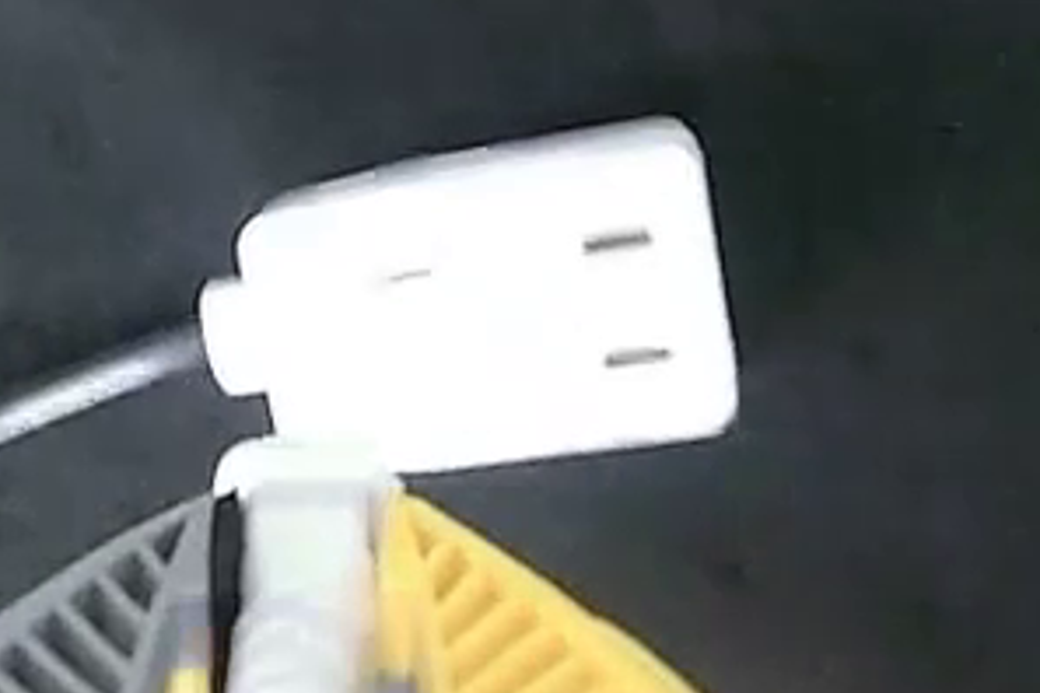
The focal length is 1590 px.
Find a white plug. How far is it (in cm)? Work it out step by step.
Pixel: (502, 302)
Opposite edges: (210, 353), (718, 271)
Apparent size = √((718 - 210)² + (353 - 271)²) = 515 px
Actual size ≈ 5.6 cm
Depth = focal length · actual size / apparent size = 1590 · 5.6 / 515 = 17.3 cm
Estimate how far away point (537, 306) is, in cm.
16.3
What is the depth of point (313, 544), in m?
0.123
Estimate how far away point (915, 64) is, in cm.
17.2
